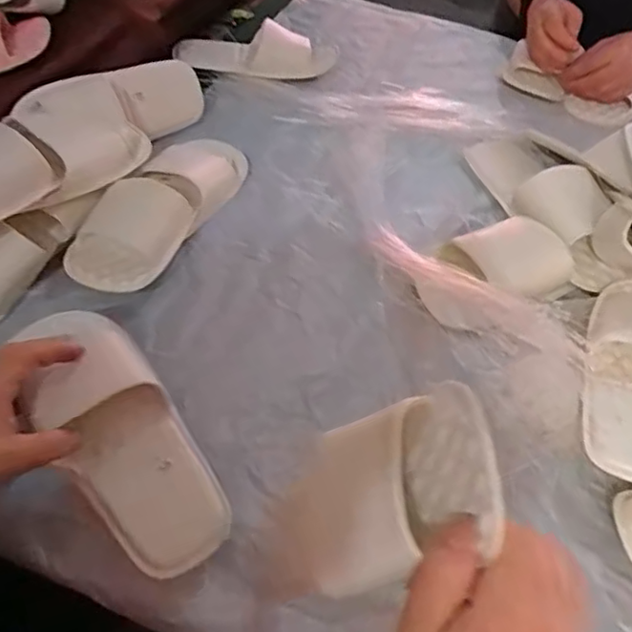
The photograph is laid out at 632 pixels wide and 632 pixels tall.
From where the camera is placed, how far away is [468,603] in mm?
269

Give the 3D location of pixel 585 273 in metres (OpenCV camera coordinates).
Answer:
(0.276, -0.044, 0.644)

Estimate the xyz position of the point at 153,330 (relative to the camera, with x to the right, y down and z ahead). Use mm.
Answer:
(-151, 14, 585)

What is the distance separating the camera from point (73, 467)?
454 millimetres

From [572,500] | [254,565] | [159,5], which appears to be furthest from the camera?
[159,5]

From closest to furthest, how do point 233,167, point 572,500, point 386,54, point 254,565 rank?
1. point 254,565
2. point 572,500
3. point 233,167
4. point 386,54

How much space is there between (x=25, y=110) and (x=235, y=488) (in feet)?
1.443

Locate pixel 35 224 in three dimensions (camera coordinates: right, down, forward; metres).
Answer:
(-0.280, -0.091, 0.629)

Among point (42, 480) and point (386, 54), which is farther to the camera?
point (386, 54)

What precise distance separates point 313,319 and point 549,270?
23.7cm

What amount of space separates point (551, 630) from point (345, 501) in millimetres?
106

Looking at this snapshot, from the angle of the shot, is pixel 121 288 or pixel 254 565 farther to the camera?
pixel 121 288

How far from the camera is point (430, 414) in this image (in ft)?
1.092

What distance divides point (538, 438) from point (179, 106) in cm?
55.7

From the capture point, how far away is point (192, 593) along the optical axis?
1.458 ft

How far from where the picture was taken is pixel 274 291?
61.5 centimetres

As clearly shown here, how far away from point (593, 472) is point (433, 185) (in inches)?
15.54

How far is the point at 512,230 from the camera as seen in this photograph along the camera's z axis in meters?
0.641

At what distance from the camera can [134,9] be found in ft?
2.768

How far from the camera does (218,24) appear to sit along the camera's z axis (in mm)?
966

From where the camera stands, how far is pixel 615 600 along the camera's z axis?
459mm

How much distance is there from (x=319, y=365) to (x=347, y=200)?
283 millimetres

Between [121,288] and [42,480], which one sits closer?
[42,480]
